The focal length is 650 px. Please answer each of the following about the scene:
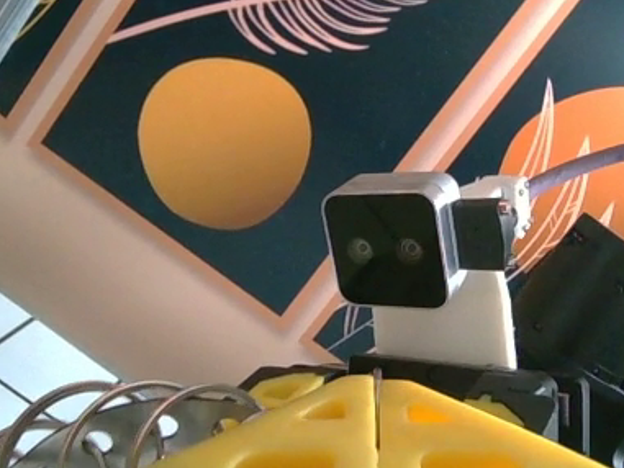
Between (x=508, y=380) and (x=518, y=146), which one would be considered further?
(x=518, y=146)

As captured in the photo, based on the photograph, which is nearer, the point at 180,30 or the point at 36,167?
the point at 180,30

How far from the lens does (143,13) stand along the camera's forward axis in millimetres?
643

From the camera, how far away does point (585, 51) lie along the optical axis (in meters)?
0.60

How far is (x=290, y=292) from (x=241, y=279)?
2.12 inches

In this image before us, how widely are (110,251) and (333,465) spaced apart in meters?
0.67

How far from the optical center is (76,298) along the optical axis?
0.72 metres

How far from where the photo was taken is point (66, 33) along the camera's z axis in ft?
2.15

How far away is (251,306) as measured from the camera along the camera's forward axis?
2.318 feet

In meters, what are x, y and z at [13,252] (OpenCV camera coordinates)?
(-0.316, 0.019, 0.719)

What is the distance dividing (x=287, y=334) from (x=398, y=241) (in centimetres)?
51.7

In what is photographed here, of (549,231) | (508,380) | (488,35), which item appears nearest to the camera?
(508,380)

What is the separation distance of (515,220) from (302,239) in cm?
48.1

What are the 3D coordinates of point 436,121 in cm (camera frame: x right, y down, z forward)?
(12.5, -11.3, 63.7)

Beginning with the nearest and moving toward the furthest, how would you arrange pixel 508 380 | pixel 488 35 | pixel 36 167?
1. pixel 508 380
2. pixel 488 35
3. pixel 36 167

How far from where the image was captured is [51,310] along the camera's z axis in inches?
28.49

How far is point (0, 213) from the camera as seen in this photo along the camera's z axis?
2.330ft

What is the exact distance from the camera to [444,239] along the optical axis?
19.9 cm

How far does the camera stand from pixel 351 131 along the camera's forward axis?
2.130ft

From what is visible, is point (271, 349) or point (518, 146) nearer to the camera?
point (518, 146)

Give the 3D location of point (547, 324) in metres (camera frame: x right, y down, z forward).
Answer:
(0.098, 0.038, 0.265)

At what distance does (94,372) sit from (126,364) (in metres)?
0.11

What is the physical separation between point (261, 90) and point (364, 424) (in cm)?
59.8
